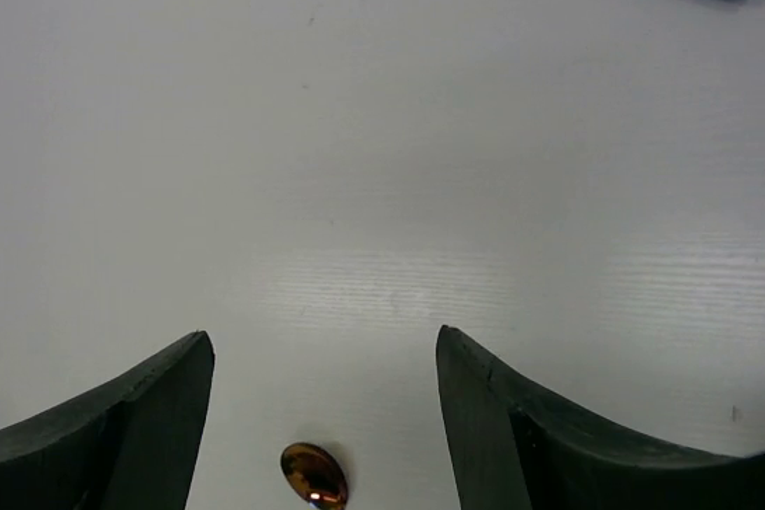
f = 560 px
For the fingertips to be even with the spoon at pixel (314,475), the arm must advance 0.04 meters.
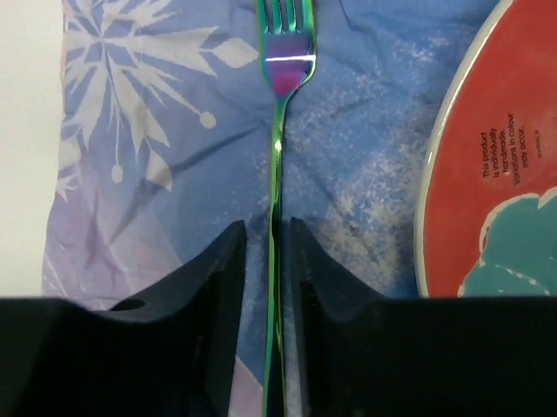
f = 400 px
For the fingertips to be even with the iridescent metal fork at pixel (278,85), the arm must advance 0.04 meters.
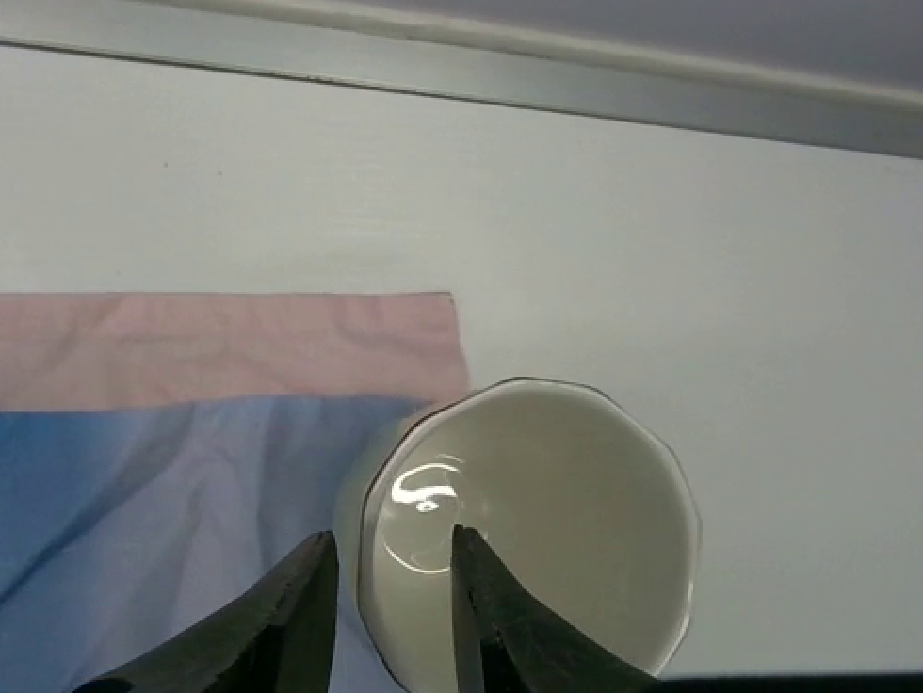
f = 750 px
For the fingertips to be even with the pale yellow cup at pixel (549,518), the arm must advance 0.05 meters.
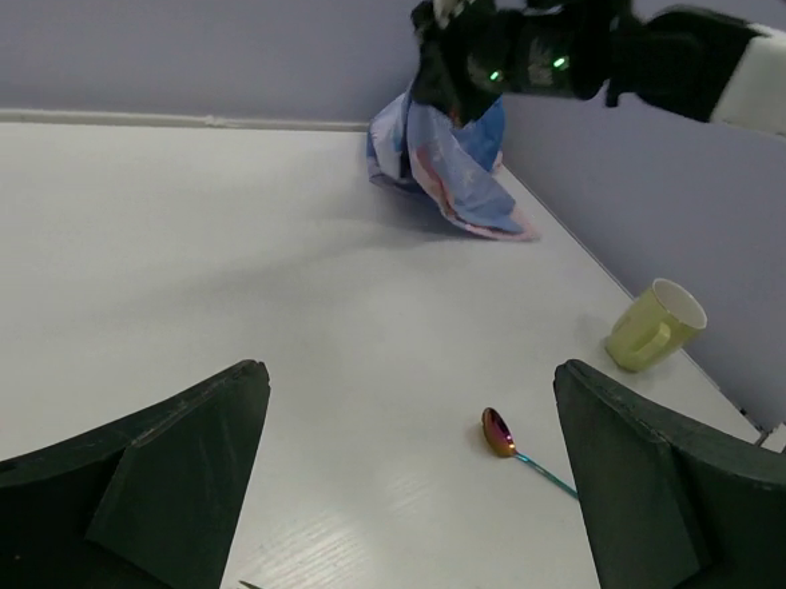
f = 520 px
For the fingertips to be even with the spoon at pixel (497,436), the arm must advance 0.14 meters.
